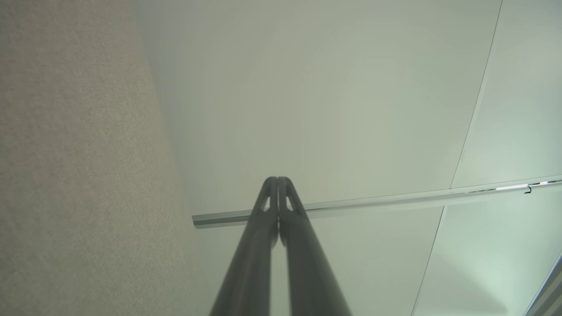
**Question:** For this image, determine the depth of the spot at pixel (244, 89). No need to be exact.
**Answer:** 64 cm.

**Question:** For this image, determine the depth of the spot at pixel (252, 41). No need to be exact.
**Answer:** 59 cm.

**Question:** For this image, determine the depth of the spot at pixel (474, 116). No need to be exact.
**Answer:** 75 cm.

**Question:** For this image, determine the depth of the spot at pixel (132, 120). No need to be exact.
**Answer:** 28 cm.

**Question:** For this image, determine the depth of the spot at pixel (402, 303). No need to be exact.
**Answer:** 110 cm.

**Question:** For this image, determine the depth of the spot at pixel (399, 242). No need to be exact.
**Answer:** 95 cm.

